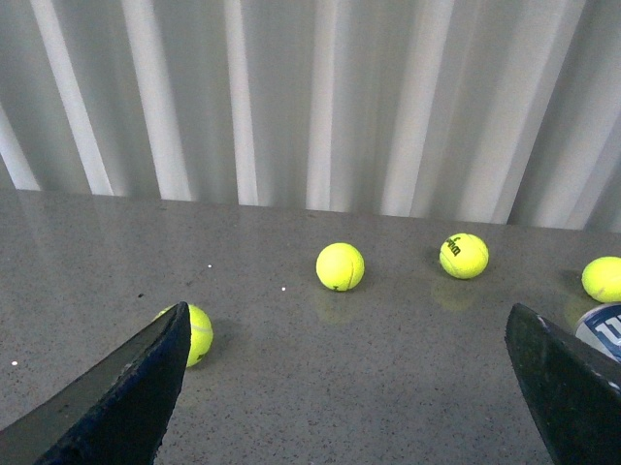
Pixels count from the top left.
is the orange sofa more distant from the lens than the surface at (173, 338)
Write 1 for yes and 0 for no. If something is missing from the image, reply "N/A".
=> N/A
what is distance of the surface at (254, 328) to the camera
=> 477 mm
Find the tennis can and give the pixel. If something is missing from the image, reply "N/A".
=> (604, 328)
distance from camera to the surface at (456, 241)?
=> 568 mm
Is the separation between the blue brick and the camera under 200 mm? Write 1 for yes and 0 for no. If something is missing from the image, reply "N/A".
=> N/A
